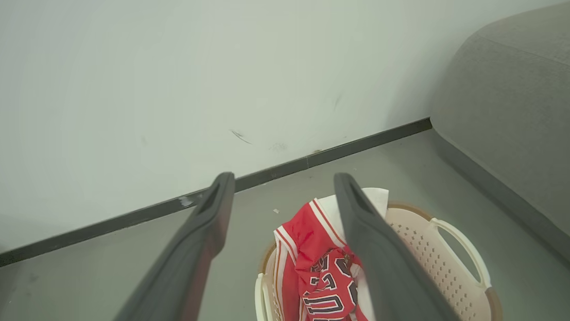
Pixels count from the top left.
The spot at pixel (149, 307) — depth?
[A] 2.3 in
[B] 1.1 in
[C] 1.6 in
[A] 2.3 in
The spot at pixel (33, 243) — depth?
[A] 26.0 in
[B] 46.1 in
[A] 26.0 in
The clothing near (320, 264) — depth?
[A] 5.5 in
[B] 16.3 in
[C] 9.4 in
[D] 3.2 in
[B] 16.3 in
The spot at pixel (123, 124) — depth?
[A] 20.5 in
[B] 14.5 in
[A] 20.5 in
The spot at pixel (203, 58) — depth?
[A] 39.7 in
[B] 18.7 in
[B] 18.7 in
